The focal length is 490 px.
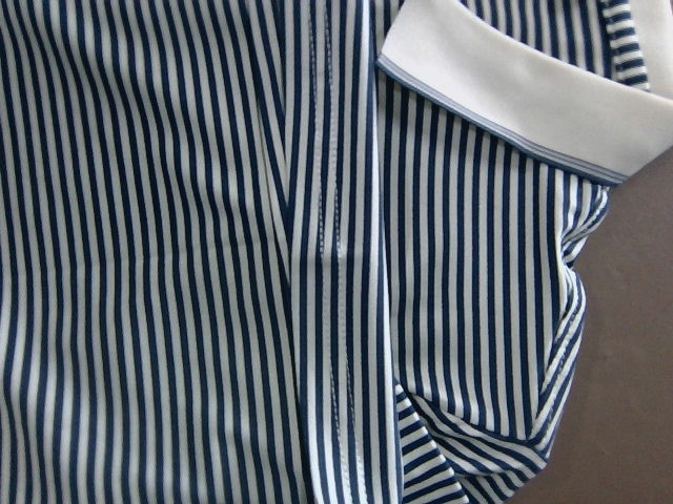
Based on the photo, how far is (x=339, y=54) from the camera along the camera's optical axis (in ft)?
0.625

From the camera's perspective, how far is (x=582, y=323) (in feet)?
0.643

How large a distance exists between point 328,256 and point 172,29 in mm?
113

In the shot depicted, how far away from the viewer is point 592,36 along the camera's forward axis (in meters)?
0.197

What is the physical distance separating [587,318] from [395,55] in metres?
0.135

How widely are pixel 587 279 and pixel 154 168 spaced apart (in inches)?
7.35

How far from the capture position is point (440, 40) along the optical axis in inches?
7.72

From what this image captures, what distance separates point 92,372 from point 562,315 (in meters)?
0.188

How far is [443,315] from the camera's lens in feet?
0.646

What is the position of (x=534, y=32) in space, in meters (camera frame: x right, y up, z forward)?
(0.082, 0.091, 0.202)

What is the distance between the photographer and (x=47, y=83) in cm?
19.8

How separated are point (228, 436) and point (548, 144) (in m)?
0.173

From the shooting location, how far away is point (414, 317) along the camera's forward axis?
0.197 meters

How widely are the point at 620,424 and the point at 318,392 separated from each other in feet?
0.426

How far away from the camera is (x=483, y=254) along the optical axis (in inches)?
7.73

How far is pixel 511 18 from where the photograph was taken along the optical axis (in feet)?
0.660

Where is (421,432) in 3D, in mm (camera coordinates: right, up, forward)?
(33, -72, 193)

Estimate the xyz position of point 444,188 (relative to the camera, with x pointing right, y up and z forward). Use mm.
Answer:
(43, 25, 198)
